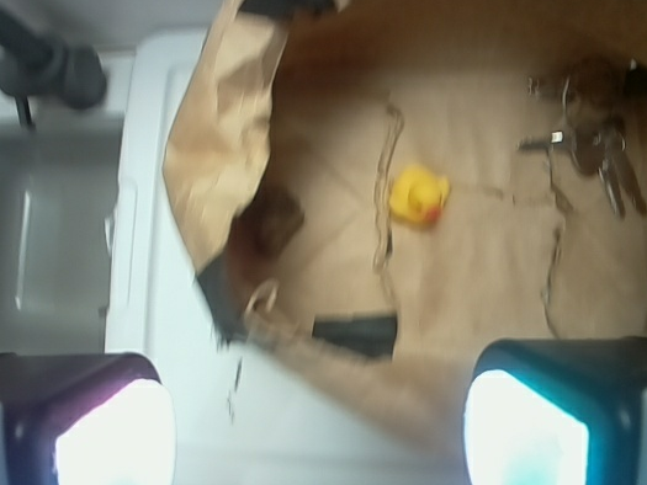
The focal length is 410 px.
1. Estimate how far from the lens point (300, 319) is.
24.3 centimetres.
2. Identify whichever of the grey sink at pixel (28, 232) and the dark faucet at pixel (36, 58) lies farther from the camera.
The grey sink.
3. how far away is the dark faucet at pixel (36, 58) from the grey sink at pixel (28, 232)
16.4 centimetres.
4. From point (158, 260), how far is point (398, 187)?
15.8 centimetres.
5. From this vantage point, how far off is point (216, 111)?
14.7 centimetres.
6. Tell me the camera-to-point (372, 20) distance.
22.4 centimetres.
